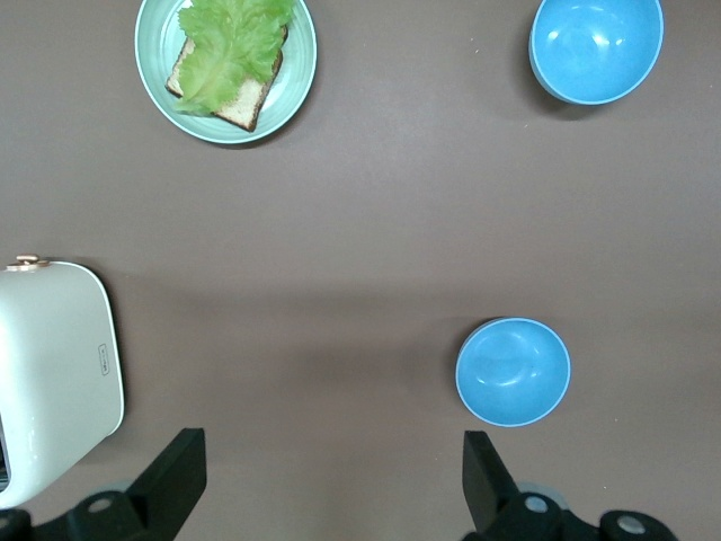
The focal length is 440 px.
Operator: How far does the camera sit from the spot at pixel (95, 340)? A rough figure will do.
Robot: Approximately 20 in
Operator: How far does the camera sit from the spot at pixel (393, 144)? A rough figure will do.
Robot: Approximately 20 in
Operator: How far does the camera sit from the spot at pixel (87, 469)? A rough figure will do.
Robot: Approximately 23 in
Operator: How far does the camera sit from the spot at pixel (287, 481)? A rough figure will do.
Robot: Approximately 23 in
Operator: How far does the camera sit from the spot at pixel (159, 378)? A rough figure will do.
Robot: Approximately 22 in
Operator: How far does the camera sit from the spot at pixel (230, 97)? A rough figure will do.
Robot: Approximately 19 in
